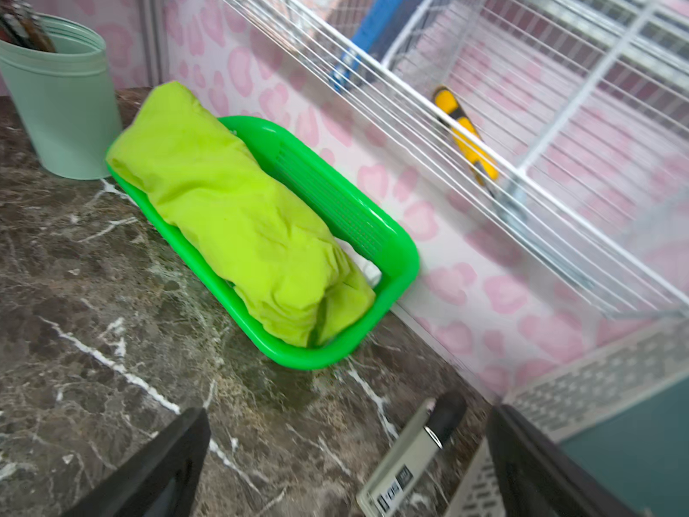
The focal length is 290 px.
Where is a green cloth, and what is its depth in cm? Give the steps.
Pixel: (265, 243)
Edges: (139, 112), (344, 328)
Apparent size = √((344 − 139)² + (328 − 112)²) = 298 px
True size ≈ 30.0 cm
Depth = focal length × true size / apparent size = 290 × 30.0 / 298 = 29.2 cm
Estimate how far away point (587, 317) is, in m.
0.341
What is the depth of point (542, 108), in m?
0.289
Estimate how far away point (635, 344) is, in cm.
29.6
